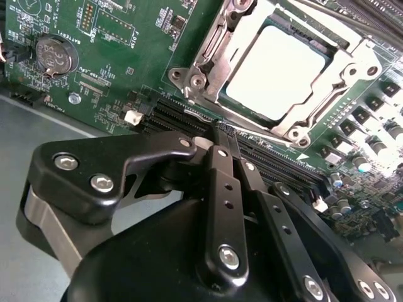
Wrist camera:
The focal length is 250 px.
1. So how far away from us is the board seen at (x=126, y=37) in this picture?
137 millimetres
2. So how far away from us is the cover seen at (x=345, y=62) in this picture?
129 millimetres
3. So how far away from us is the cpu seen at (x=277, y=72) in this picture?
133 millimetres
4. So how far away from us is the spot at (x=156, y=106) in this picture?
159 millimetres
